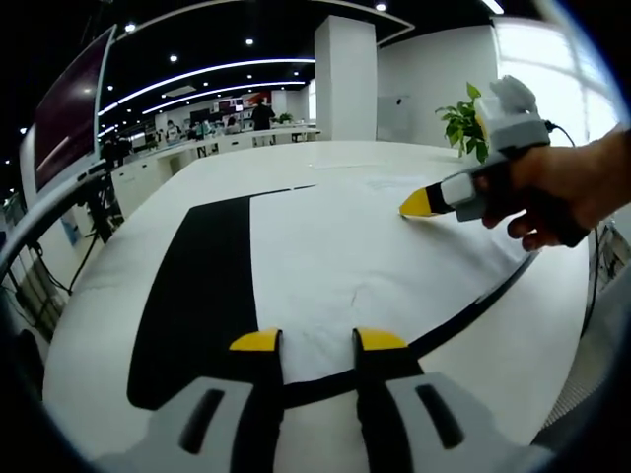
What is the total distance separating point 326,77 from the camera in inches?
88.01

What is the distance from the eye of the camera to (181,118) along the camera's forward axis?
15.611ft

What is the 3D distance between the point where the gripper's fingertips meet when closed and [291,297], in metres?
0.043

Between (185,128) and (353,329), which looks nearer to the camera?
(353,329)

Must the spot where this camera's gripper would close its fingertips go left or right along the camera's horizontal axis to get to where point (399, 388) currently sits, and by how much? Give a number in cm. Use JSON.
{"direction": "right", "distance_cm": 2.3}

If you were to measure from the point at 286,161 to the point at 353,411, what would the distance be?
1.959 feet

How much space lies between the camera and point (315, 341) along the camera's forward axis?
117 mm

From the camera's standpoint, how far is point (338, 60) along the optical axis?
2.013 m

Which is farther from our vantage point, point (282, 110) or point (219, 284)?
point (282, 110)

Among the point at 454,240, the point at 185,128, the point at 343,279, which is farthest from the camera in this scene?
the point at 185,128

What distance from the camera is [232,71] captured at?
13.306ft

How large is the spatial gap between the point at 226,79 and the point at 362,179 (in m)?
6.774

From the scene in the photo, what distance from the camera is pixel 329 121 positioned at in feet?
8.267

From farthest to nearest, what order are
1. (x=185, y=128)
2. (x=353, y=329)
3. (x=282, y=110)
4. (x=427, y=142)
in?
(x=282, y=110), (x=185, y=128), (x=427, y=142), (x=353, y=329)

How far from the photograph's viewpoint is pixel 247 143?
201.0cm

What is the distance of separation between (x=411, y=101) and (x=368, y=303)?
3512 millimetres

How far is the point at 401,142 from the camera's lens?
9.745 feet

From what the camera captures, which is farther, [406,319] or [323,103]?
[323,103]

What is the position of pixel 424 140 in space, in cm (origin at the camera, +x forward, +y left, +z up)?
(252.7, -156.2, 140.9)

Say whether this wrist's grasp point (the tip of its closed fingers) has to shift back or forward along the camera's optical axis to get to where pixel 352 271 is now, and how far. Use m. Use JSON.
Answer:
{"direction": "forward", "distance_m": 0.052}

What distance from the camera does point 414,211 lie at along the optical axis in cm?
20.2

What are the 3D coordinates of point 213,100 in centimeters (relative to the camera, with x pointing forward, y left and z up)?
(487.8, 328.7, 429.1)

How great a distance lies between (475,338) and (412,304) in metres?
0.060

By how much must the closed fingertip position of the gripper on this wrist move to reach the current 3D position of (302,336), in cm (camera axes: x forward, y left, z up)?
(0.4, 1.3, -0.5)

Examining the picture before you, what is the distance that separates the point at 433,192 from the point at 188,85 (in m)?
6.697

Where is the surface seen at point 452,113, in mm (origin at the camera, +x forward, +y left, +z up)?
(656, -592, 542)

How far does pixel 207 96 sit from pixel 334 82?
16.443ft
